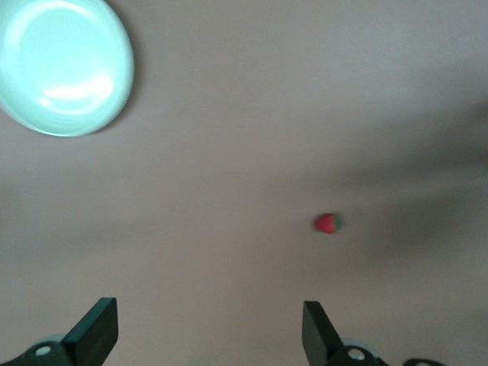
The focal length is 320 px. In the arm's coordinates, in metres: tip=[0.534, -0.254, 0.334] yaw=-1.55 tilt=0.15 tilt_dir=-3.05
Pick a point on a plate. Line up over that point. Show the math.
Plate: at (54, 58)
Going straight down, the gripper lands at: (221, 187)
Gap right in the picture ~ -0.225 m
Gap up in the picture ~ 0.189 m
Picture right, in the arm's axes = (cos(yaw), sin(yaw)) = (cos(-1.55), sin(-1.55)) = (0.021, -1.000)
Picture up, in the arm's axes = (-sin(yaw), cos(yaw)) = (1.000, 0.021)
Move = gap right * picture right + gap up * picture up = -0.225 * (0.021, -1.000) + 0.189 * (1.000, 0.021) = (0.184, 0.229) m
New position = tip + move = (0.534, -0.254) + (0.184, 0.229) = (0.718, -0.025) m
Distance to move = sqrt(0.184**2 + 0.229**2) = 0.294 m
Lined up already (within 0.02 m)? 0.294 >= 0.02, so no
